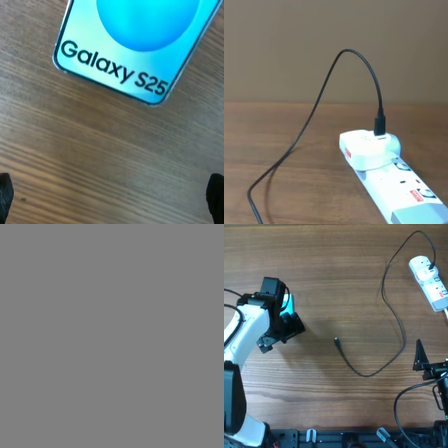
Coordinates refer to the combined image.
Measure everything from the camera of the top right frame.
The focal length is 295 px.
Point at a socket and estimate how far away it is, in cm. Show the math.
Location: (396, 178)
Edge pixels: (370, 198), (412, 171)
Apparent size = sqrt((412 - 370)**2 + (198 - 171)**2) = 50 px
True size ~ 6.4 cm
Depth = focal length * true size / apparent size = 295 * 6.4 / 50 = 37.8 cm
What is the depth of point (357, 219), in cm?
33.2
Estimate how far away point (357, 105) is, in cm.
61.0
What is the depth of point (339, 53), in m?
0.579
